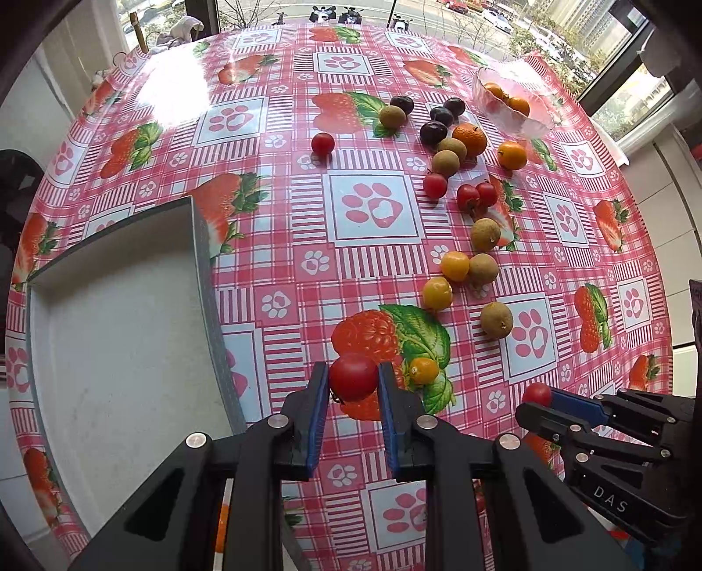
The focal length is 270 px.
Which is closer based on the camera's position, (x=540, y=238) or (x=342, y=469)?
(x=342, y=469)

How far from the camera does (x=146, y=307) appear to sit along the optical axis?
0.521 ft

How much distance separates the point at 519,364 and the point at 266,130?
12.22 inches

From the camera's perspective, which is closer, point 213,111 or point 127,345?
point 127,345

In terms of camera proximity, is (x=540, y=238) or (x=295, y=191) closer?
(x=295, y=191)

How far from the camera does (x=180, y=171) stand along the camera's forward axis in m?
0.19

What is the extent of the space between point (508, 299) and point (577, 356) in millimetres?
119

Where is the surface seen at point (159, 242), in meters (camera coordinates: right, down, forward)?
(-0.151, -0.045, 0.168)

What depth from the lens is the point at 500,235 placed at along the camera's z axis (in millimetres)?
198

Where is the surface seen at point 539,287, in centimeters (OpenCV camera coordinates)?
(17.8, -1.1, 21.6)

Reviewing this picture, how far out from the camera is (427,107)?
25.3 cm

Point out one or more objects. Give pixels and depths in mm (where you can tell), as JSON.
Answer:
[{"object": "glass bowl", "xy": [537, 125]}, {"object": "kumquat", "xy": [512, 155], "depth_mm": 224}, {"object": "grey tray", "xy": [200, 245], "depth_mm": 152}, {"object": "red cherry tomato", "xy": [353, 376], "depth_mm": 111}, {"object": "mandarin", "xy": [470, 138], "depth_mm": 214}]

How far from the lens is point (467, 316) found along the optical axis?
198mm

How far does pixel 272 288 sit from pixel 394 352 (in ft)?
0.31

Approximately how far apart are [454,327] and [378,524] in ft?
0.53

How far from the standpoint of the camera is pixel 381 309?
0.619 feet

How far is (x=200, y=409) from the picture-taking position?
0.15 metres

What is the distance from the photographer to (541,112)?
0.813 ft
